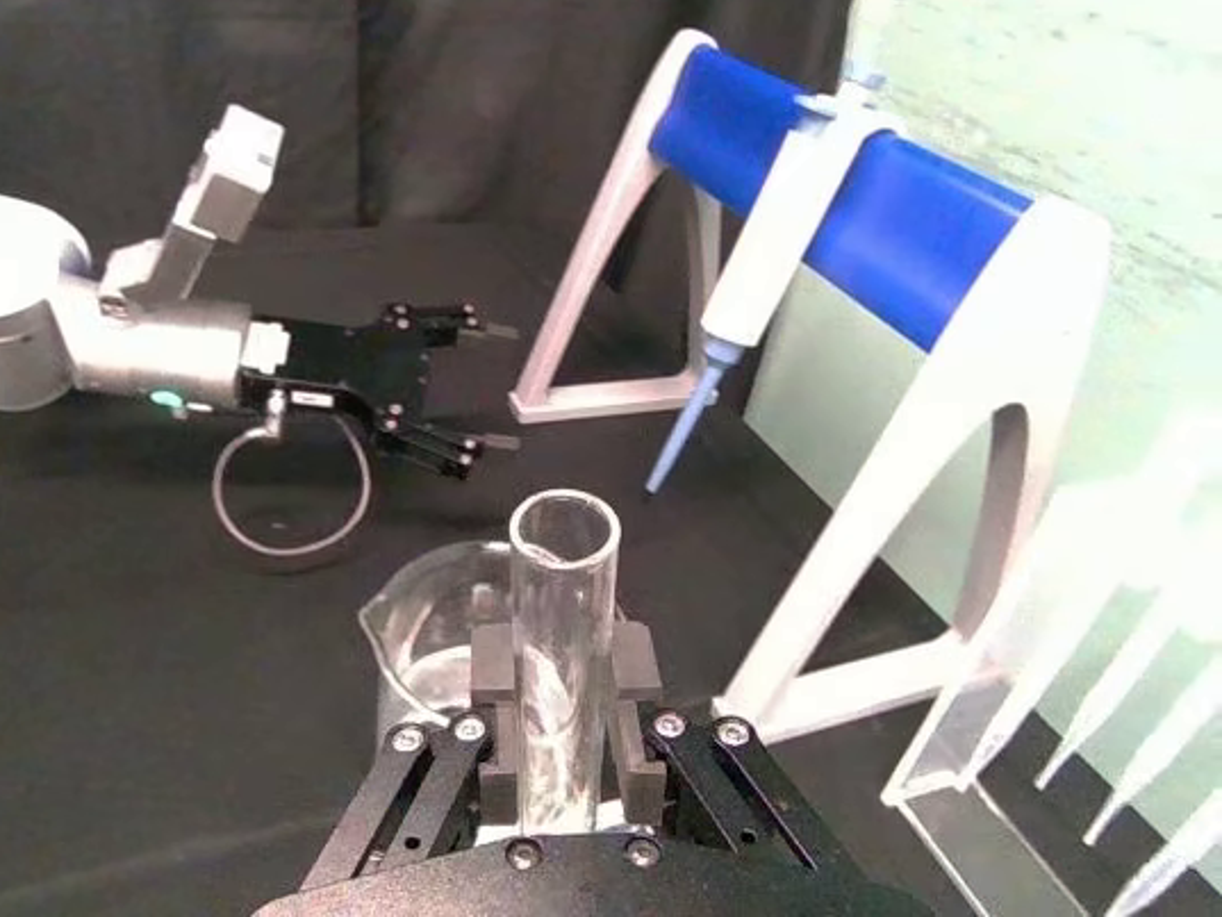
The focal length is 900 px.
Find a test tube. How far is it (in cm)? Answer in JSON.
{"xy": [563, 529], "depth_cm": 14.4}
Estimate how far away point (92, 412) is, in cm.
59.9
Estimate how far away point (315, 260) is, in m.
0.84
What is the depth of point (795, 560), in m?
0.56
